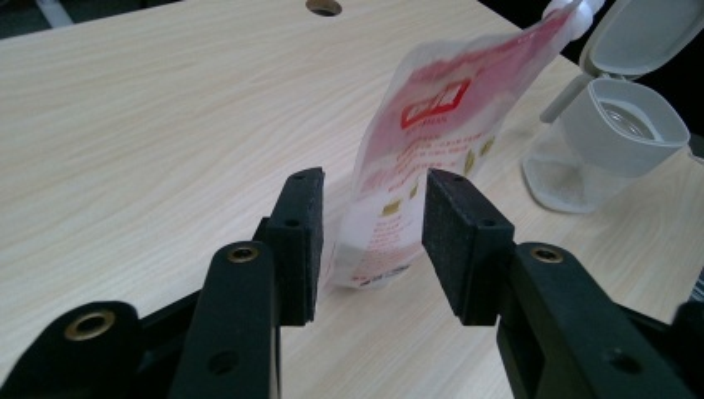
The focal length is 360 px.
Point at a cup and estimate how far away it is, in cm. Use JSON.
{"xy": [616, 132], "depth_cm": 27.4}
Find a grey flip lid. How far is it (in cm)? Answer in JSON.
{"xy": [646, 29], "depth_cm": 28.5}
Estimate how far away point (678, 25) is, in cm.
28.4
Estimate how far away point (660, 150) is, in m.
0.272
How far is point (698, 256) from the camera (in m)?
0.351
